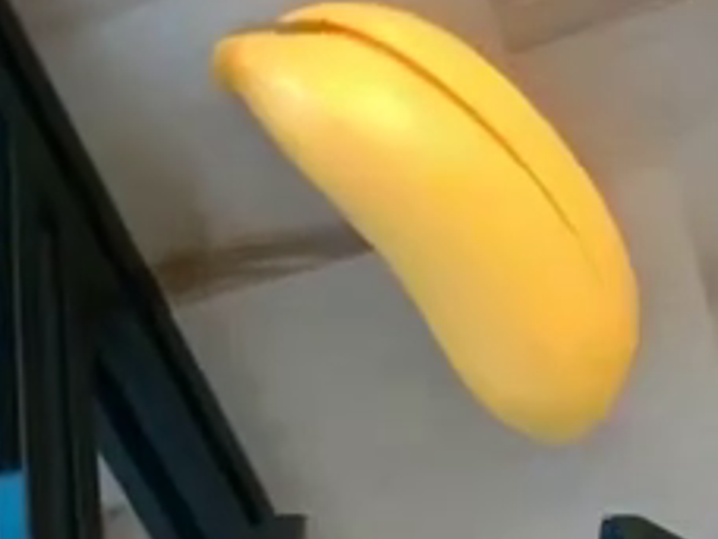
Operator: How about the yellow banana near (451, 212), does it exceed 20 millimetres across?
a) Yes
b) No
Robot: a)
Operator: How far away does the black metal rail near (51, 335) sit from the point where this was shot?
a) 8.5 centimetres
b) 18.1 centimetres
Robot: b)
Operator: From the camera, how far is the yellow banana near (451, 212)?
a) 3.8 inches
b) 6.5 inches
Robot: b)
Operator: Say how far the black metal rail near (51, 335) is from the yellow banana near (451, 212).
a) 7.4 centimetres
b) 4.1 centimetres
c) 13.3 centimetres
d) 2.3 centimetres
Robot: a)
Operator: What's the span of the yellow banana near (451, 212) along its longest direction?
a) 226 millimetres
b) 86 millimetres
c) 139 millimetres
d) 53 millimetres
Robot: b)
